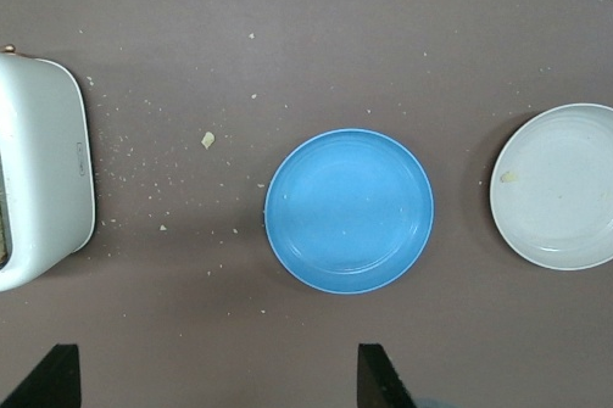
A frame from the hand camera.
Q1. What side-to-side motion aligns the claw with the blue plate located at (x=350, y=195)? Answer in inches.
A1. Right by 5.2 in

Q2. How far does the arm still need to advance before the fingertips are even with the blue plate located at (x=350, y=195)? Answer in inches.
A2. 16.2 in

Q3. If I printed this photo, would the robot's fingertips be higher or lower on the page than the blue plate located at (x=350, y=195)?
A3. Lower

